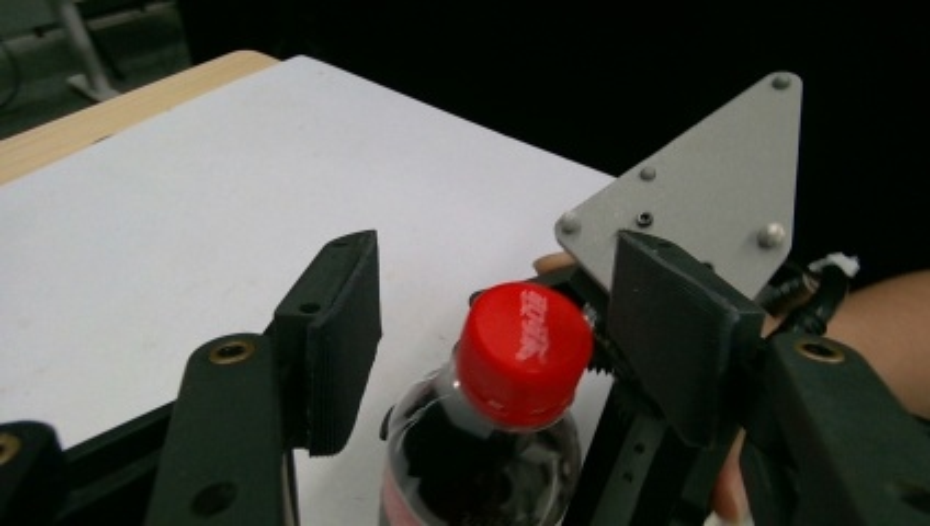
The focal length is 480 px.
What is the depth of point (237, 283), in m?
0.354
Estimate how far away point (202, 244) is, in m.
0.374
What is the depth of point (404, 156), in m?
0.488
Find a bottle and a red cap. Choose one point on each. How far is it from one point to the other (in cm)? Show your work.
Bottle: at (483, 465), depth ≈ 12.3 cm
Red cap: at (525, 345), depth ≈ 11.2 cm
Gap in the image plane ≈ 3.5 cm
Depth gap = 12.3 - 11.2 = 1.1 cm
Straight-line distance = sqrt(gap in the image plane^2 + depth gap^2) = sqrt(3.5^2 + 1.1^2) = 3.7 cm
